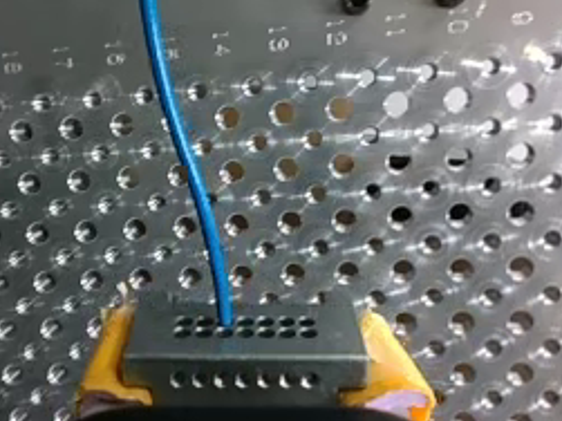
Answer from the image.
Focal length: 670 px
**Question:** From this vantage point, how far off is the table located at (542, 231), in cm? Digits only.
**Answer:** 24.2

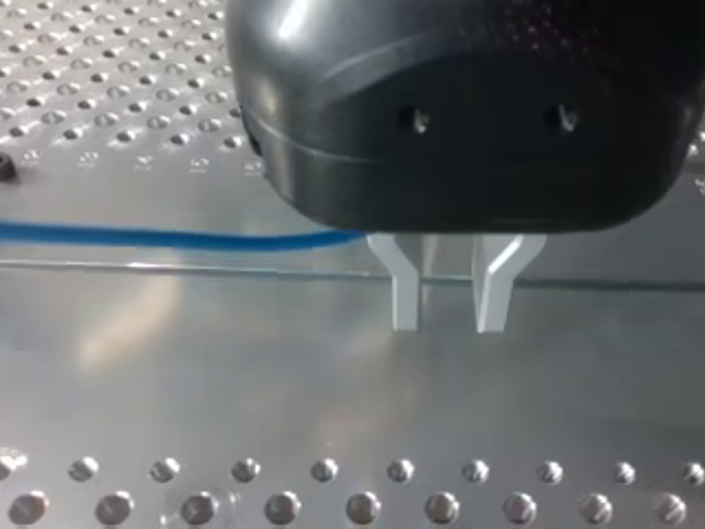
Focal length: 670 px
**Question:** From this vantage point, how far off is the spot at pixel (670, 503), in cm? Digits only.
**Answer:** 16.9

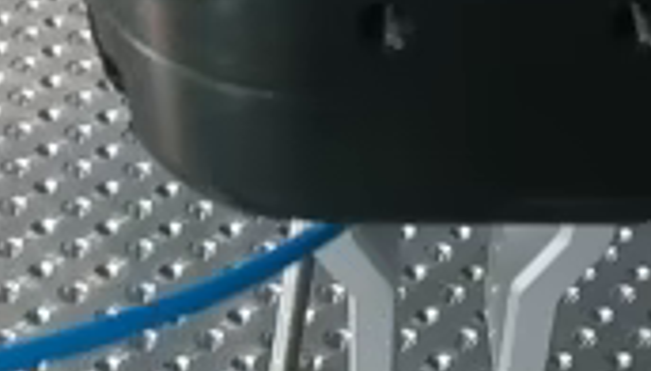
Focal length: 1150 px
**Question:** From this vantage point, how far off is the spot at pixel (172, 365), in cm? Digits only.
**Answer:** 33.7

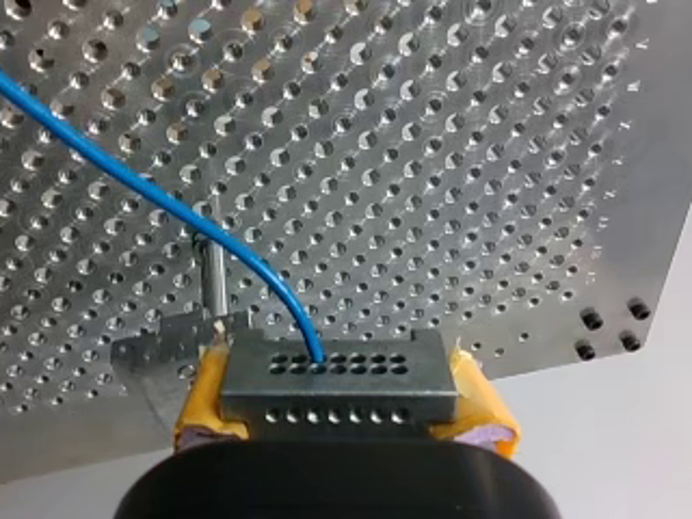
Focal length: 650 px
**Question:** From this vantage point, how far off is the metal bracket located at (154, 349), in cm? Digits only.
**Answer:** 20.2

